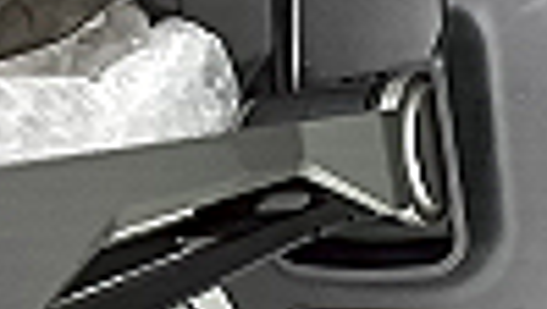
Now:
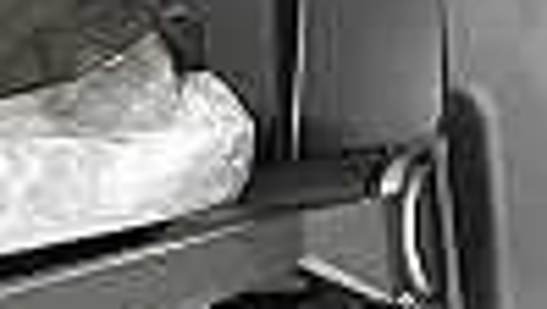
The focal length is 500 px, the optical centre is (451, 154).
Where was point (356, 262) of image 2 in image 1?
[358, 173]
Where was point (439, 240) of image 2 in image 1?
[440, 157]
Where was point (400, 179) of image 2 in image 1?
[400, 93]
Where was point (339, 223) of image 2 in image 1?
[339, 136]
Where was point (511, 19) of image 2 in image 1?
out of view
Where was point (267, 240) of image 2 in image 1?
[266, 146]
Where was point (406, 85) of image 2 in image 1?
[403, 8]
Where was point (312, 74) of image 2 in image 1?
[308, 4]
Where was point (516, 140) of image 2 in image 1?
[516, 56]
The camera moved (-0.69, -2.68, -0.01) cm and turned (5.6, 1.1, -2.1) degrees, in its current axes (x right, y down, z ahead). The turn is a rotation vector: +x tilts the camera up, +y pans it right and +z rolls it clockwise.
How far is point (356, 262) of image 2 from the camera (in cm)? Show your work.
In image 1: (358, 173)
Lens distortion: small
With the camera's turn undone = (358, 173) rotated by (-5.6, -1.1, 2.1) degrees = (346, 219)
Parallax in y = 219 - 262 = -43 px
Pixels from centre = 219 - 154 = 65 px
Depth = (focal length × move down - pixels from centre × move ahead) / parallax = (500 × (-2.68) - 65 × (-0.01)) / (-43) = (-1340 - (-0.65)) / (-43) = -1339.35 / (-43) = 31.1 cm
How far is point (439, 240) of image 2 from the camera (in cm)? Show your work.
In image 1: (440, 157)
Lens distortion: small
With the camera's turn undone = (440, 157) rotated by (-5.6, -1.1, 2.1) degrees = (429, 205)
Parallax in y = 205 - 240 = -35 px
Pixels from centre = 205 - 154 = 51 px
Depth = (focal length × move down - pixels from centre × move ahead) / parallax = (500 × (-2.68) - 51 × (-0.01)) / (-35) = (-1340 - (-0.51)) / (-35) = -1339.49 / (-35) = 38.3 cm
